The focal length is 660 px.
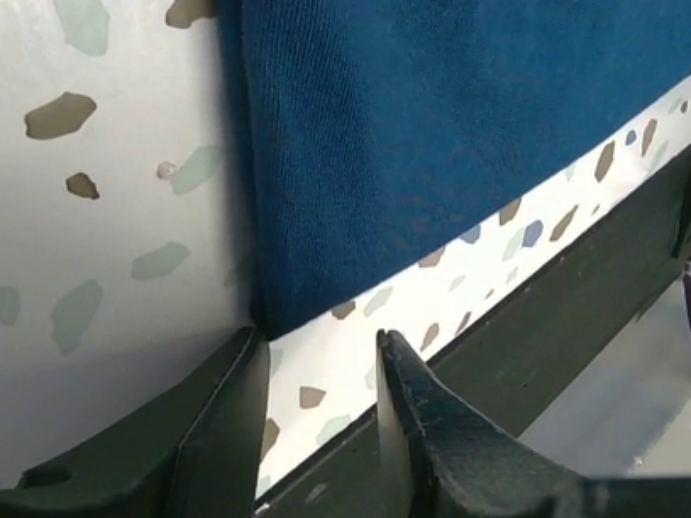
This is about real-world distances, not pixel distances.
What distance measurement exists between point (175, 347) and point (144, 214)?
0.111 feet

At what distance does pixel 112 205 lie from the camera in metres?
0.108

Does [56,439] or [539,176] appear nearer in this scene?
[56,439]

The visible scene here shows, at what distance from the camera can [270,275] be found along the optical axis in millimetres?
139

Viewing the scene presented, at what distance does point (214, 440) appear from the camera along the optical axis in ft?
0.297

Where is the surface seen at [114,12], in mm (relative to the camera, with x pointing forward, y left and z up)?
(92, 33, 35)

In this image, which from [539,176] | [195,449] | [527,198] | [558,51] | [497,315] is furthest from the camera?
[497,315]

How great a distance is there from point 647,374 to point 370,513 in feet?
1.270

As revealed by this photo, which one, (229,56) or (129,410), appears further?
(129,410)

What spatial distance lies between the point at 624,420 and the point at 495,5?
0.515 meters

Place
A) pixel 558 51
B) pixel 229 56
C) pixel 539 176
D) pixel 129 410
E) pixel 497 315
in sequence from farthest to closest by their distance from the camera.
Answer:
pixel 497 315 → pixel 539 176 → pixel 558 51 → pixel 129 410 → pixel 229 56

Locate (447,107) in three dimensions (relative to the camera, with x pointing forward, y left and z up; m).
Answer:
(0.145, -0.023, 0.034)

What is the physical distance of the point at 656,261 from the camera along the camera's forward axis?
386 millimetres

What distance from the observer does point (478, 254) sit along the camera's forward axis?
0.218 m

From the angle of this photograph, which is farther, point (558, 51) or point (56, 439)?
point (558, 51)

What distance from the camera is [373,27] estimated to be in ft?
0.389

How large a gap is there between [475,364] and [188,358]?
0.145m

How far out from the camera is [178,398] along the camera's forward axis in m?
0.100

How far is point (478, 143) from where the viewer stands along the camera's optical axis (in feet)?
0.523

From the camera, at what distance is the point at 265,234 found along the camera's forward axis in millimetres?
132

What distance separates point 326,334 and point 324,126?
6.7 centimetres

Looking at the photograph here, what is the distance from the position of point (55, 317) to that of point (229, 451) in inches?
1.49

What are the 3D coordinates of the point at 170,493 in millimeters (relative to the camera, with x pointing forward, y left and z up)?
(70, 18, -24)
